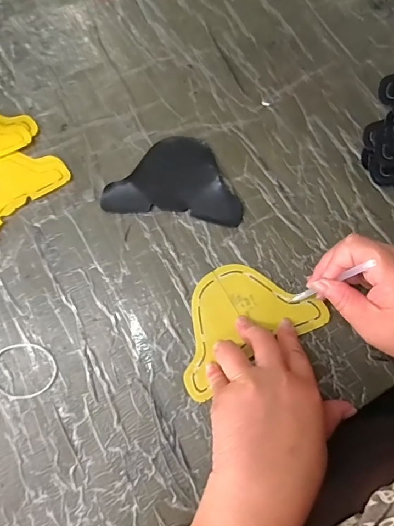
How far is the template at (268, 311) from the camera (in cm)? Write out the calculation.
Edge pixels: (186, 392), (323, 302)
True size ≈ 15.1 cm
Apparent size = √((323 - 186)² + (392 - 302)²) = 164 px
Focal length ≈ 400 px
Depth = focal length × true size / apparent size = 400 × 15.1 / 164 = 36.8 cm
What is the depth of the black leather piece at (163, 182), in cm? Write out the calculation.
Edge pixels: (102, 191), (243, 208)
True size ≈ 14.9 cm
Apparent size = √((243 - 102)² + (208 - 191)²) = 142 px
Depth = focal length × true size / apparent size = 400 × 14.9 / 142 = 42.0 cm
